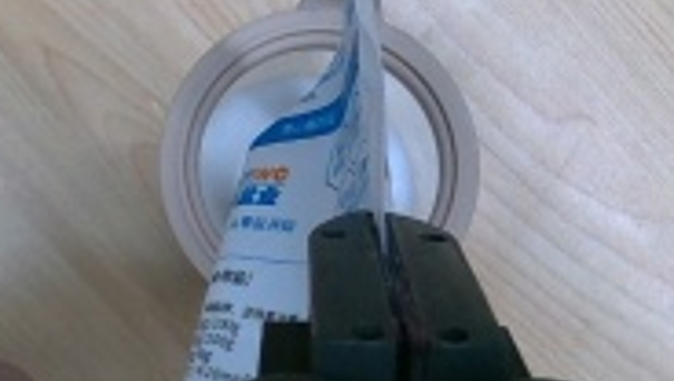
### Give me the depth of point x=152, y=166.
About 28.3cm.

### Depth estimate for point x=97, y=324, please.
It's 27.7cm away.

### Camera distance of point x=78, y=276?
27.8cm or so.

### I'm wondering how far point x=584, y=280 is from point x=78, y=276.
That's roughly 18.4cm.

### Could you estimate how far point x=481, y=228 is from the camera?
It's about 29.5cm away.

